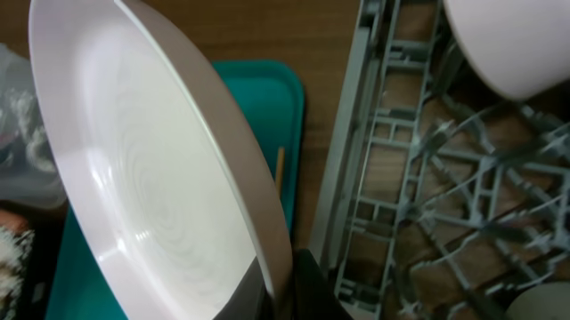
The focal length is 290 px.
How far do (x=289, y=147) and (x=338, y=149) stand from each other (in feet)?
0.383

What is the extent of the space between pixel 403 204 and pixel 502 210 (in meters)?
0.072

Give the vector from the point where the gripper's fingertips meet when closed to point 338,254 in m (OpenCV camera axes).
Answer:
(0.042, 0.037, 0.121)

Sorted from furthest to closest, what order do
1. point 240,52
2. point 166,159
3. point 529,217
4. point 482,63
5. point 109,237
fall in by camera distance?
point 240,52
point 529,217
point 109,237
point 482,63
point 166,159

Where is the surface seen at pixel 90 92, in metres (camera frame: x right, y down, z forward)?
(-0.103, -0.036, 0.154)

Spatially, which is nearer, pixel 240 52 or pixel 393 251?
pixel 393 251

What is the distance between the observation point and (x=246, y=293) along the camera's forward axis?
6.3 centimetres

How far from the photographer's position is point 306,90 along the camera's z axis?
29.6 cm

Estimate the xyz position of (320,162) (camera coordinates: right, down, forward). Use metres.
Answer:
(0.036, 0.004, 0.279)

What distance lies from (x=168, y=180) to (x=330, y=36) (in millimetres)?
233

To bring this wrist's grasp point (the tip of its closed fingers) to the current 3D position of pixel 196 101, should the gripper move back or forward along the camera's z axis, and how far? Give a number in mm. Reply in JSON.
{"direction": "back", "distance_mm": 29}

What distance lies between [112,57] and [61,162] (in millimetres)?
84

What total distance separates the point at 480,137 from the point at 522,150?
30 mm

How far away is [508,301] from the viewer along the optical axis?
198mm

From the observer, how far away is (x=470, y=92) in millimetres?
237

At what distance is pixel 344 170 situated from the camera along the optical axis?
0.649 feet

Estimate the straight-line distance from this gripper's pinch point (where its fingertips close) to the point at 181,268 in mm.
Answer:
88

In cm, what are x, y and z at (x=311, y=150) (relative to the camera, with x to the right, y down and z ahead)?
(2.8, -0.8, 28.4)

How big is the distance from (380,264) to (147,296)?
0.592ft

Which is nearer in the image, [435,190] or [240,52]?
[435,190]

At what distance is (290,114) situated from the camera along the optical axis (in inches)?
11.58

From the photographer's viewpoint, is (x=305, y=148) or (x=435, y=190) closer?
(x=435, y=190)

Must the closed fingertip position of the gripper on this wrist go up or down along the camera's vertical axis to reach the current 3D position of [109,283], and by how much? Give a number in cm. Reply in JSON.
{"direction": "down", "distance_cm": 4.3}

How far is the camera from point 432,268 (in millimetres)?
233

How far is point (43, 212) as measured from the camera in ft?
1.310

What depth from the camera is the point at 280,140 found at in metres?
0.294

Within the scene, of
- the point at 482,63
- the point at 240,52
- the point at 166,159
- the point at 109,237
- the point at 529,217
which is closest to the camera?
the point at 166,159
